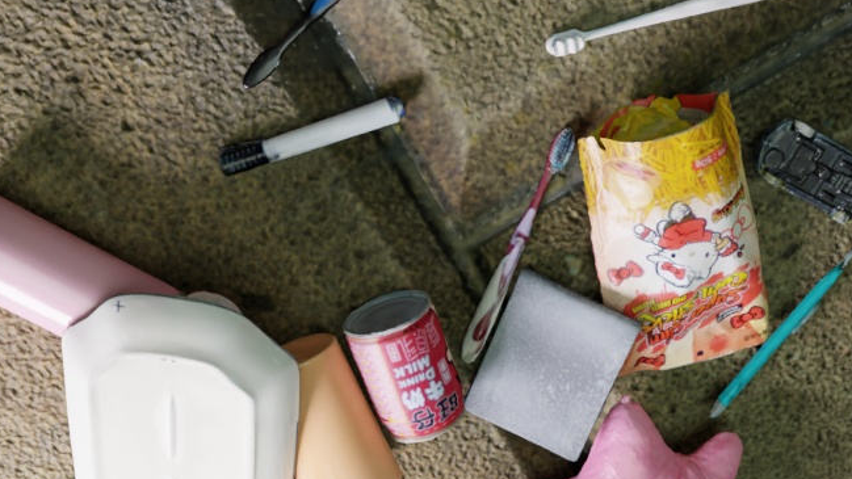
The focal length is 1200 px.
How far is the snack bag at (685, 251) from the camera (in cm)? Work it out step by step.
Opposite edges: (648, 96), (698, 363)
Physical size across the view ≈ 19.4 cm
Size in the image = √((698 − 648)² + (363 − 96)²) = 272 px
Depth = focal length × physical size ÷ size in the image = 1200 × 19.4 ÷ 272 = 85.6 cm
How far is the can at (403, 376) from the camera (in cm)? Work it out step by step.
Opposite edges: (380, 296), (433, 439)
Physical size across the view ≈ 11.0 cm
Size in the image = √((433 − 380)² + (439 − 296)²) = 153 px
Depth = focal length × physical size ÷ size in the image = 1200 × 11.0 ÷ 153 = 86.3 cm
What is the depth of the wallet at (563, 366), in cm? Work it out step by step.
Opposite edges: (581, 295), (514, 434)
Physical size across the view ≈ 11.4 cm
Size in the image = √((581 − 514)² + (434 − 295)²) = 154 px
Depth = focal length × physical size ÷ size in the image = 1200 × 11.4 ÷ 154 = 88.8 cm
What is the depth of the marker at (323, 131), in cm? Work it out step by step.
Opposite edges: (220, 164), (404, 107)
Physical size across the view ≈ 13.0 cm
Size in the image = √((404 − 220)² + (164 − 107)²) = 193 px
Depth = focal length × physical size ÷ size in the image = 1200 × 13.0 ÷ 193 = 80.8 cm
